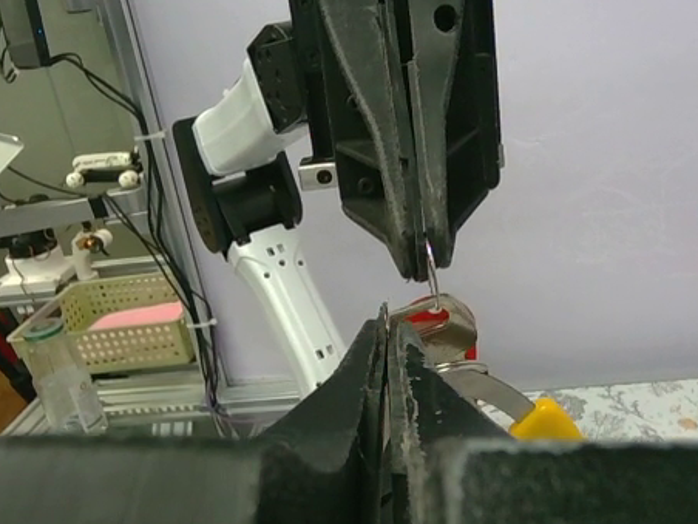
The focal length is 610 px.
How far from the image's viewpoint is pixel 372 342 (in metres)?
0.13

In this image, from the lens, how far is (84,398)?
0.81 metres

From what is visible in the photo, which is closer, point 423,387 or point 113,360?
point 423,387

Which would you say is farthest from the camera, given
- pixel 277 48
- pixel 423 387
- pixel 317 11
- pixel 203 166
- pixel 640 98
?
pixel 640 98

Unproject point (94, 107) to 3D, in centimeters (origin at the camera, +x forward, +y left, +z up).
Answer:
(236.5, 96.7, 59.1)

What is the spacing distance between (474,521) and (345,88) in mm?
196

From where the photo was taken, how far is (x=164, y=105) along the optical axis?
749 mm

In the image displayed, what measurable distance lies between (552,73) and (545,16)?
0.06 metres

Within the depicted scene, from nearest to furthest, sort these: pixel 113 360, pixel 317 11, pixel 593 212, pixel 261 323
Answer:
pixel 317 11
pixel 593 212
pixel 261 323
pixel 113 360

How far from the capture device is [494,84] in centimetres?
21.0

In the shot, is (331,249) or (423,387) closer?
(423,387)

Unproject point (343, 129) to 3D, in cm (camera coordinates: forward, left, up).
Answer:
(21.8, 0.2, 4.8)

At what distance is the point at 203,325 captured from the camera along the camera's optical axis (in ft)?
2.79

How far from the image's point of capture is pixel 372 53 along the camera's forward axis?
0.18 meters

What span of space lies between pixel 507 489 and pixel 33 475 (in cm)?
2.6

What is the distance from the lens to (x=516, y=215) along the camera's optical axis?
2.499 feet

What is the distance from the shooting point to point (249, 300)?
84.6 cm

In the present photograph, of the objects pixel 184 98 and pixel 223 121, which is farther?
pixel 184 98

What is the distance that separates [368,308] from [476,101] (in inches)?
25.05

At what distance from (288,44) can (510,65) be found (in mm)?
446

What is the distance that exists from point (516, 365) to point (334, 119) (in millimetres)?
700

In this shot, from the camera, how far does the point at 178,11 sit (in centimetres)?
70.4

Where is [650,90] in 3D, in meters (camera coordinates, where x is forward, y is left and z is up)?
(0.684, -0.356, 0.203)
